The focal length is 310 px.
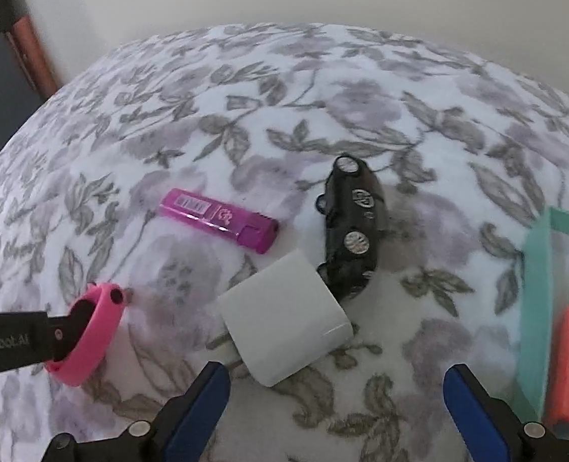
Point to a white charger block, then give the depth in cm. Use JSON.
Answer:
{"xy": [286, 315], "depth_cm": 11.1}

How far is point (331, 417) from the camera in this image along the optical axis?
0.353ft

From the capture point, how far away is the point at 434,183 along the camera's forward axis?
0.545 feet

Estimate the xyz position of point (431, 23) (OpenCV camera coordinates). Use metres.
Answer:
(0.166, -0.273, 0.295)

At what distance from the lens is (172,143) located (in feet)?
0.77

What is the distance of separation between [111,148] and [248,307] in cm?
23.8

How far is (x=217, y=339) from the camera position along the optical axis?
13.6 centimetres

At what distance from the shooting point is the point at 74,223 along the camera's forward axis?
8.28 inches

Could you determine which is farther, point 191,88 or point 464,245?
point 191,88

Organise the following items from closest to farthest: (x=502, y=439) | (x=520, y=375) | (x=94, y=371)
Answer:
(x=502, y=439) → (x=520, y=375) → (x=94, y=371)

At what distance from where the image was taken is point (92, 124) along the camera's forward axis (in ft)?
1.03

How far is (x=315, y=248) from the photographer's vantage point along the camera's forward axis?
0.507ft

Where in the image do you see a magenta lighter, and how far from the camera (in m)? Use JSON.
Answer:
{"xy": [222, 222], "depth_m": 0.162}

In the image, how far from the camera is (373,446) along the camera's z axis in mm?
97

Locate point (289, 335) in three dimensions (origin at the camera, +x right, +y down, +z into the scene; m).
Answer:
(0.001, 0.037, 0.107)

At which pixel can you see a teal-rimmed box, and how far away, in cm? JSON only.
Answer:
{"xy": [537, 303], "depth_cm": 9.8}

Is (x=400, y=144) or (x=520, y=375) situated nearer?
(x=520, y=375)

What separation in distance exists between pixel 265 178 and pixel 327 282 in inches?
3.47

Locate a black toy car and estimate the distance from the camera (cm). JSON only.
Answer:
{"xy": [350, 227], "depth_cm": 12.3}

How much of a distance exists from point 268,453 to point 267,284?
7.1 centimetres

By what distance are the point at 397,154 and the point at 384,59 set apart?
155mm
